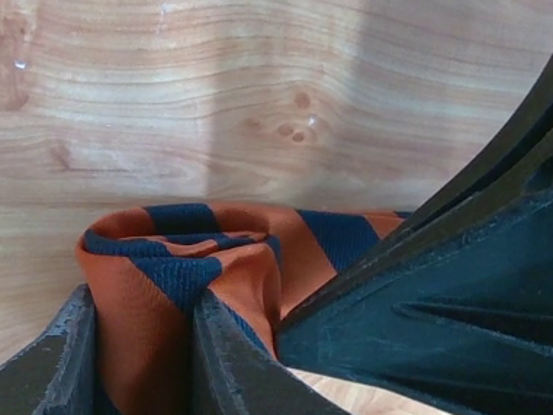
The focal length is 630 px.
- For this image, determine the depth of point 427,96.
- 23.0 cm.
- Is point 29,222 nearer the camera than point 238,385, or is it the reverse?
- Pretty sure it's point 238,385.
- depth of point 137,108
- 17.6 cm from the camera.
